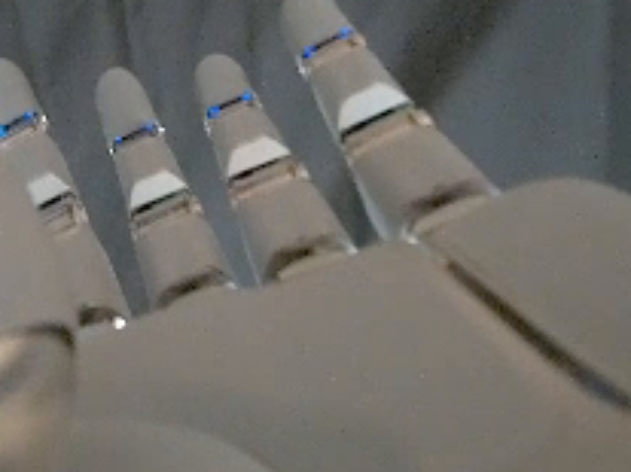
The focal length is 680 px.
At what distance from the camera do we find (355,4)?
1.940 ft

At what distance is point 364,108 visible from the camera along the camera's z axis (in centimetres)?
11.9

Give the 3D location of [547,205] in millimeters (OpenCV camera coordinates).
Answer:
(23, -4, 86)

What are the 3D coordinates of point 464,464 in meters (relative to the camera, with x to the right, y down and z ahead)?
(0.010, 0.016, 0.064)

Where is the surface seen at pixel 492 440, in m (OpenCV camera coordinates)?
(0.012, 0.015, 0.066)

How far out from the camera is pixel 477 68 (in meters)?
0.619

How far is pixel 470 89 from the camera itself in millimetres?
622

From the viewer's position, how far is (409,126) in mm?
114

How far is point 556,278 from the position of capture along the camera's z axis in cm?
7.9

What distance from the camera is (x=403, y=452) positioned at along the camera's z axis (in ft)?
0.211

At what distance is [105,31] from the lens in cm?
56.1

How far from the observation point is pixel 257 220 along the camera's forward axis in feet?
0.367
